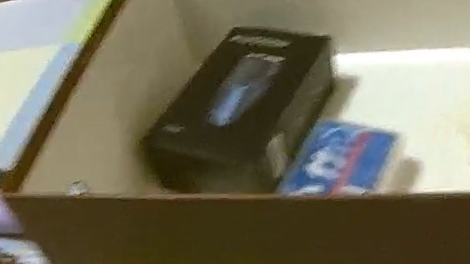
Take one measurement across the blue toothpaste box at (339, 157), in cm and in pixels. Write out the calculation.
Physical size ~ 5.4 cm
Edge pixels: (298, 157), (392, 157)
Apparent size = 392 - 298 = 94 px
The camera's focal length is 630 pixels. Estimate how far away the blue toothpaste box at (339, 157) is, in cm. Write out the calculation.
Depth = focal length * physical size / apparent size = 630 * 5.4 / 94 = 36.2 cm
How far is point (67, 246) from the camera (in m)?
0.287
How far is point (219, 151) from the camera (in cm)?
36.5
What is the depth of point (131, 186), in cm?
39.2
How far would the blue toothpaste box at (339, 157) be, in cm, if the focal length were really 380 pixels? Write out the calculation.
Depth = focal length * physical size / apparent size = 380 * 5.4 / 94 = 21.8 cm
